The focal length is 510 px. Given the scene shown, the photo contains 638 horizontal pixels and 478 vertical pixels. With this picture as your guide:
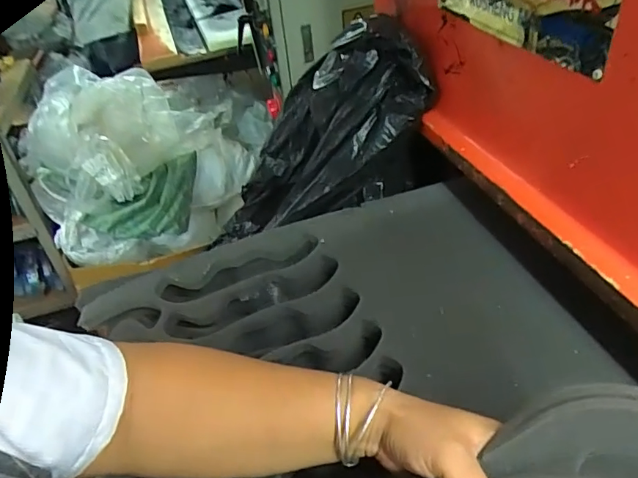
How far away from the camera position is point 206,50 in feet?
4.618

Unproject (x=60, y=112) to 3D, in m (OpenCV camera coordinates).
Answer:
(-0.618, -0.302, 1.208)

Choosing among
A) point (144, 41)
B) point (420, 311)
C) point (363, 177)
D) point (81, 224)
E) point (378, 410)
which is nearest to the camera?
point (378, 410)

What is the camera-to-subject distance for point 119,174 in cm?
118.3

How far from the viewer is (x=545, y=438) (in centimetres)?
29.9

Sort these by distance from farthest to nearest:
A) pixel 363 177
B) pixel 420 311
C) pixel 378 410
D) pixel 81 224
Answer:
pixel 81 224
pixel 363 177
pixel 420 311
pixel 378 410

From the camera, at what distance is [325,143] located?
73.7 centimetres

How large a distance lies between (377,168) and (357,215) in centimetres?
9.0

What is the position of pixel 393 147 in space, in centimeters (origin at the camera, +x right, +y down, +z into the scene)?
(10.0, -12.2, 67.7)

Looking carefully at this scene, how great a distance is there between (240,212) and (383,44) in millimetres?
530

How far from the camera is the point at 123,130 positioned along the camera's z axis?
1.266 m

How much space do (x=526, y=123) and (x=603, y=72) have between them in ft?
0.350

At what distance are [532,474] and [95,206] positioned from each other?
4.006ft

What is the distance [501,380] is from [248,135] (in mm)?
1300

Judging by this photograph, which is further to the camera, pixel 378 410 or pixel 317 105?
pixel 317 105

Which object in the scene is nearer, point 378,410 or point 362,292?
point 378,410

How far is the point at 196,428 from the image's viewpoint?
359 mm

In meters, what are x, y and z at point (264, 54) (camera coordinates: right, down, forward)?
(-0.130, -0.438, 1.201)

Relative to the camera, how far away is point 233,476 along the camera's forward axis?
0.376 metres

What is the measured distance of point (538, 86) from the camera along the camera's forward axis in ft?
1.605

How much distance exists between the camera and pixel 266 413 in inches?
14.15

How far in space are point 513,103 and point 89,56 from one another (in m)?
1.642

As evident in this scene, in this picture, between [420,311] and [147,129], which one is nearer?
[420,311]
